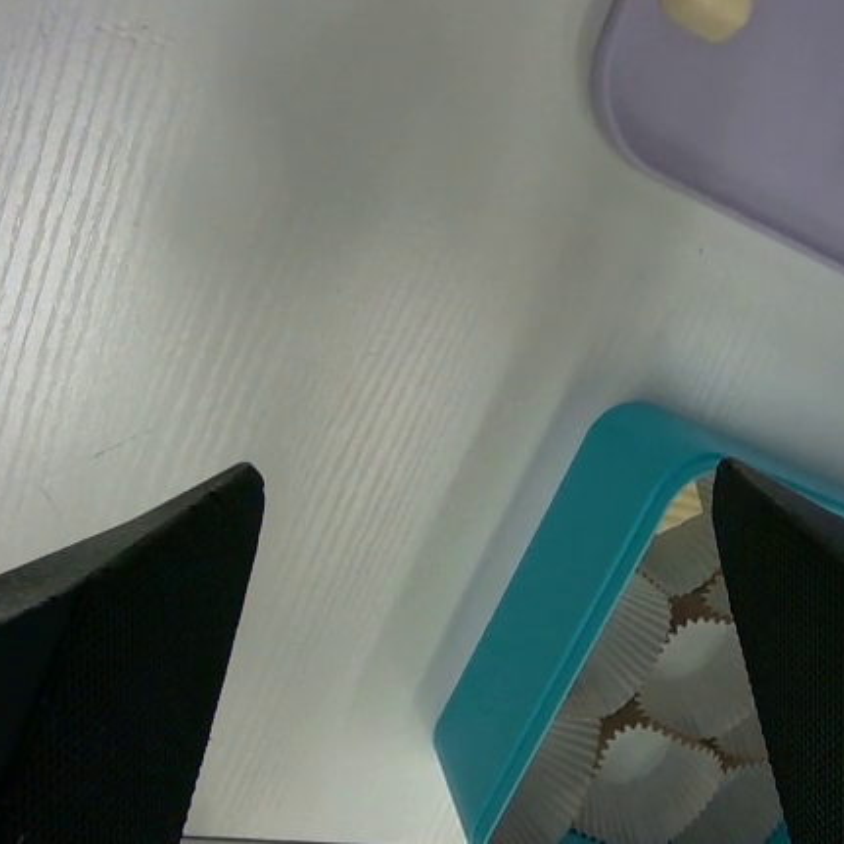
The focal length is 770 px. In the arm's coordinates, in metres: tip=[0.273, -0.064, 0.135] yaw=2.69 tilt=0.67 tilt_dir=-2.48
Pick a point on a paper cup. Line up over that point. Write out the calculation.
Paper cup: at (623, 656)
Spot straight below the gripper: (362, 331)
Error right in the picture: about 0.100 m
Error up in the picture: about -0.144 m
Picture right, in the arm's axes = (cos(yaw), sin(yaw)) = (cos(2.69), sin(2.69)) = (-0.900, 0.436)
Picture up, in the arm's axes = (-sin(yaw), cos(yaw)) = (-0.436, -0.900)
Move = error right * picture right + error up * picture up = 0.100 * (-0.900, 0.436) + (-0.144) * (-0.436, -0.900) = (-0.027, 0.173) m
Target = tip + move = (0.273, -0.064) + (-0.027, 0.173) = (0.246, 0.109) m
Length of the move = sqrt((-0.027)^2 + 0.173^2) = 0.175 m
Lined up before the move (within 0.02 m)? 0.175 >= 0.02, so no
